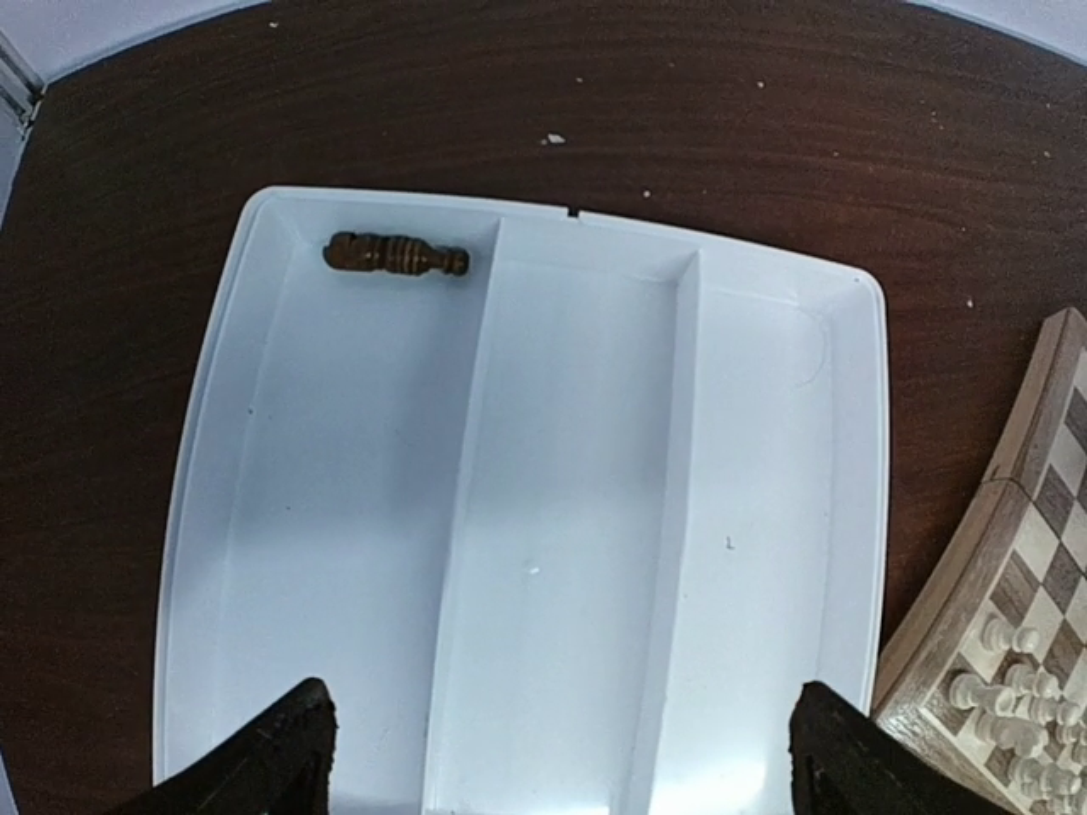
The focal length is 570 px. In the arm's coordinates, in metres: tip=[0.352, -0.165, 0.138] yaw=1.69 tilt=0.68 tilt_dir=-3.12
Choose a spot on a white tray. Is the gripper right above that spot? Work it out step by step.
White tray: at (552, 501)
Spot straight below the gripper: (537, 639)
Error right in the image: about 0.005 m
Error up in the image: about 0.055 m
Image right, in the arm's axes = (cos(yaw), sin(yaw)) = (cos(1.69), sin(1.69)) = (-0.119, 0.993)
Image up, in the arm's axes = (-sin(yaw), cos(yaw)) = (-0.993, -0.119)
Move = error right * image right + error up * image up = 0.005 * (-0.119, 0.993) + 0.055 * (-0.993, -0.119) = (-0.055, -0.002) m
New position = tip + move = (0.352, -0.165) + (-0.055, -0.002) = (0.297, -0.167) m
Length of the move = sqrt((-0.055)^2 + (-0.002)^2) = 0.055 m
Lined up (within 0.02 m)? 0.055 >= 0.02, so no
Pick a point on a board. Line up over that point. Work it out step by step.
Board: at (1013, 564)
Spot straight below the gripper: (537, 639)
Error right in the image: about 0.227 m
Error up in the image: about 0.017 m
Image right, in the arm's axes = (cos(yaw), sin(yaw)) = (cos(1.69), sin(1.69)) = (-0.119, 0.993)
Image up, in the arm's axes = (-sin(yaw), cos(yaw)) = (-0.993, -0.119)
Move = error right * image right + error up * image up = 0.227 * (-0.119, 0.993) + 0.017 * (-0.993, -0.119) = (-0.044, 0.223) m
New position = tip + move = (0.352, -0.165) + (-0.044, 0.223) = (0.308, 0.058) m
Length of the move = sqrt((-0.044)^2 + 0.223^2) = 0.227 m
Lined up before the move (within 0.02 m)? 0.227 >= 0.02, so no
